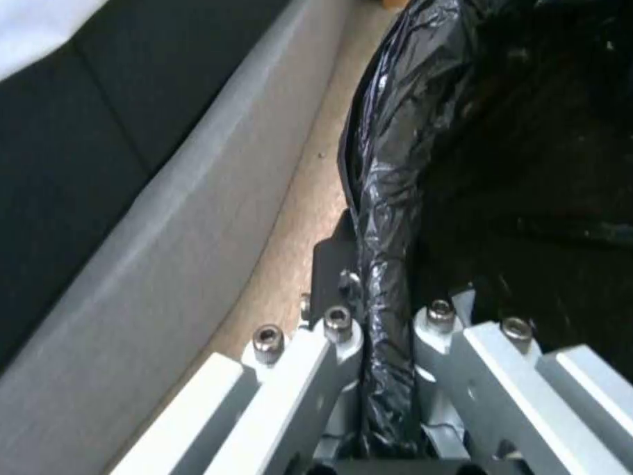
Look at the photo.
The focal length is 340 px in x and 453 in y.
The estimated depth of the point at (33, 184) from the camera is 0.262 m.
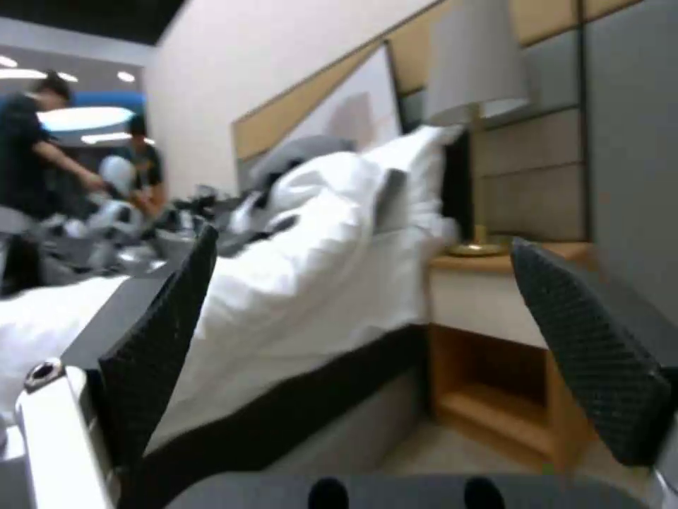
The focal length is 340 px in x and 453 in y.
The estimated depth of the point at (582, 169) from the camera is 1.008 m.
